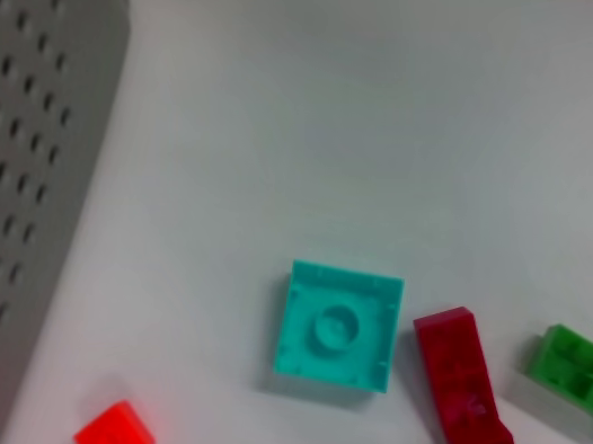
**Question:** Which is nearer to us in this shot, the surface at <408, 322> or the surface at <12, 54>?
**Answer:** the surface at <12, 54>

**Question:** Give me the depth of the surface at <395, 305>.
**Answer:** roughly 190 mm

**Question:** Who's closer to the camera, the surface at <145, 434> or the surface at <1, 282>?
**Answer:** the surface at <1, 282>

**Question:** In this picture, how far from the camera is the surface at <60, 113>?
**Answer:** roughly 170 mm

